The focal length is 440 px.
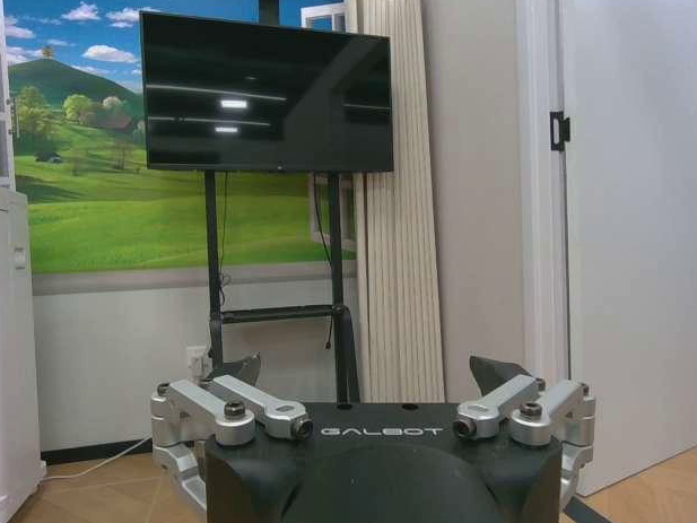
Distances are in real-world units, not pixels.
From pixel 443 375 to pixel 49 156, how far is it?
1.934 metres

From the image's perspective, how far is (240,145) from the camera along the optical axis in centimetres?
170.0

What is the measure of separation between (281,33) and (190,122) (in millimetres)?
510

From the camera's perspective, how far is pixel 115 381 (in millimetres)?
1835

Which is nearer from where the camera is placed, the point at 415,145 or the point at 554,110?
the point at 554,110

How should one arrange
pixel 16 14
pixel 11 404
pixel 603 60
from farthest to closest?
pixel 16 14 > pixel 603 60 > pixel 11 404

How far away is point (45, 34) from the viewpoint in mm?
1740

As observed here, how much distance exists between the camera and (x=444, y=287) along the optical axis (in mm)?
2048

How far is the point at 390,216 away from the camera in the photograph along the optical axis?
198.4 cm

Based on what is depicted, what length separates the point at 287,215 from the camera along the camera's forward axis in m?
2.003

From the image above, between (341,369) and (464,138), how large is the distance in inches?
44.16

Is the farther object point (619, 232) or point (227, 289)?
point (227, 289)

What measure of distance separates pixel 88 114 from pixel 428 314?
1.681 m

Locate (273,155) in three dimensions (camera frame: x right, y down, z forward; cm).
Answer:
(-29.4, -41.9, 174.1)

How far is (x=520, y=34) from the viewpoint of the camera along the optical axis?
4.728 ft

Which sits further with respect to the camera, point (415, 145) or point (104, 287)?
point (415, 145)

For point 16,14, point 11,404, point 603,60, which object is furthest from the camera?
point 16,14

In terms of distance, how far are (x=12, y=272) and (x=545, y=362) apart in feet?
5.714

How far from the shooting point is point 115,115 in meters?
1.809

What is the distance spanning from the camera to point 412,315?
2.016m

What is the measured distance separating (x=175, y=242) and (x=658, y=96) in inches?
76.96

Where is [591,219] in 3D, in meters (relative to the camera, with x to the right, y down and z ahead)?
(0.802, -0.138, 1.457)

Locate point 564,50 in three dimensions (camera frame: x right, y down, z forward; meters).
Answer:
(0.692, -0.679, 1.412)
